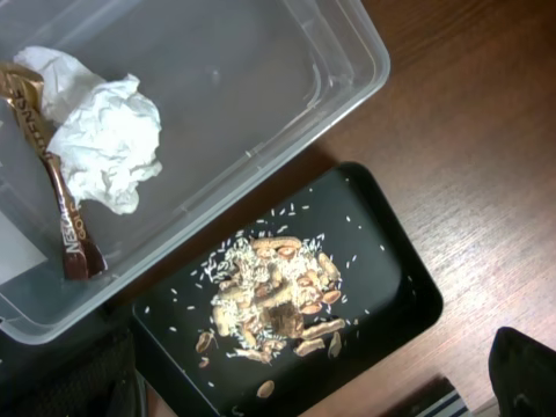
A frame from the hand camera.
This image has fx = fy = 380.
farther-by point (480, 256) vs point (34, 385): 0.328 m
